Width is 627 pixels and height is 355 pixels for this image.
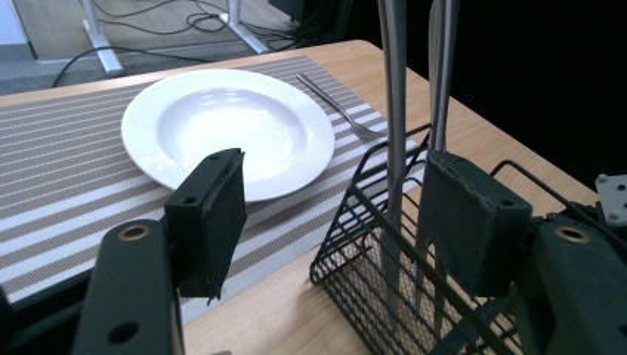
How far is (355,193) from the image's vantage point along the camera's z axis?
17.0cm

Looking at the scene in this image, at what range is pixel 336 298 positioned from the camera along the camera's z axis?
0.839ft

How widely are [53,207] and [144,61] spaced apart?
1591mm

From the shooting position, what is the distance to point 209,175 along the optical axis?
86 mm

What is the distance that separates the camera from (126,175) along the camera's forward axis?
303 mm

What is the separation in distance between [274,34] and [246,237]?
2.079 meters

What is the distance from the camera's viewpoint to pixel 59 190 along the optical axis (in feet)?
0.908

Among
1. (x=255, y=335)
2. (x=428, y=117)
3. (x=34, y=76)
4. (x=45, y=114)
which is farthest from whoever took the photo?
(x=34, y=76)

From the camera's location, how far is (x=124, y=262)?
61 mm

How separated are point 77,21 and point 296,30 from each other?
125.6cm

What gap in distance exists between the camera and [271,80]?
407 millimetres

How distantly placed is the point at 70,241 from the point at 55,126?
148 mm

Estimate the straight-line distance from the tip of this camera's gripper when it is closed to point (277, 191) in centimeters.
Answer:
17.8

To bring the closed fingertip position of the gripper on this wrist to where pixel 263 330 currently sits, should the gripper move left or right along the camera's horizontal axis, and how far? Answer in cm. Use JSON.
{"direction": "left", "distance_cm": 4.1}

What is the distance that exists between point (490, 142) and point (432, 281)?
0.406 metres

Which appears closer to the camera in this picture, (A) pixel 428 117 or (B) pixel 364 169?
(B) pixel 364 169

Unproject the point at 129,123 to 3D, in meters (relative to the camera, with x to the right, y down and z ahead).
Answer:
(-0.173, -0.051, 0.301)

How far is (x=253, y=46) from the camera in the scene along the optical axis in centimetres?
187.5

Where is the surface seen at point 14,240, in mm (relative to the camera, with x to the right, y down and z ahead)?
(-226, 47, 240)

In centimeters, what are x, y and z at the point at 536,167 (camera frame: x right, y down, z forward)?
(31.9, -1.4, 45.6)

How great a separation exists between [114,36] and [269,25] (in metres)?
0.948

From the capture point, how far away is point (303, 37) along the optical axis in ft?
6.912

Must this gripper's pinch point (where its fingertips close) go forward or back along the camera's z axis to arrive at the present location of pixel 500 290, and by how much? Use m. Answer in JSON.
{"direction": "back", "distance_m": 0.027}

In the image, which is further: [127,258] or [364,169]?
[364,169]

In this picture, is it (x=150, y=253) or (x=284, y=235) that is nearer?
(x=150, y=253)

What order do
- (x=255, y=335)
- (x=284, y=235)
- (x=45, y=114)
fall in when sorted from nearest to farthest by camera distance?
(x=255, y=335) → (x=284, y=235) → (x=45, y=114)

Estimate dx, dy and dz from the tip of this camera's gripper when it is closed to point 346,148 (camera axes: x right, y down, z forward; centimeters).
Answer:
(3.6, -3.1, 28.9)
